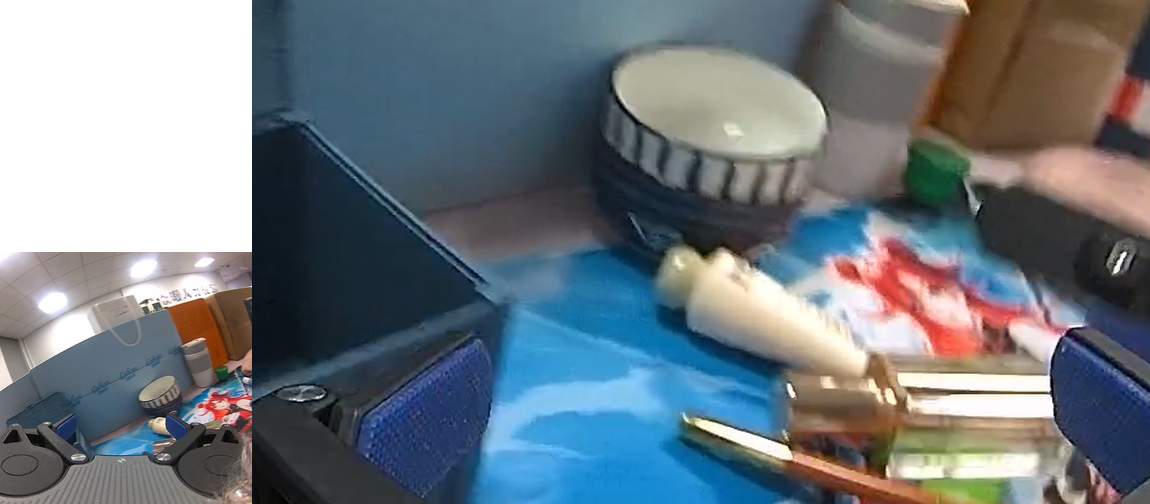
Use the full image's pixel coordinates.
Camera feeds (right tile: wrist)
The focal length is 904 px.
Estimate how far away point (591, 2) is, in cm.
42.3
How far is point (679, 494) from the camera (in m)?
0.30
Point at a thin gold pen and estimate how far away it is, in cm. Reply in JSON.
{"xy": [858, 478], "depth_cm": 30.4}
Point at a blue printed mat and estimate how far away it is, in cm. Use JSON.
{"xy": [593, 460], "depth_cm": 30.2}
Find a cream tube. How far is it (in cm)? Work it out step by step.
Pixel: (750, 309)
Endpoints: (746, 353), (781, 284)
Size in the image = sqrt((781 - 746)^2 + (353 - 284)^2) = 77 px
Physical size: about 3.4 cm
Depth = focal length * physical size / size in the image = 904 * 3.4 / 77 = 39.9 cm
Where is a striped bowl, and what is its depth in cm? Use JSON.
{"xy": [714, 134], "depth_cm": 41.7}
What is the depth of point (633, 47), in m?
0.46
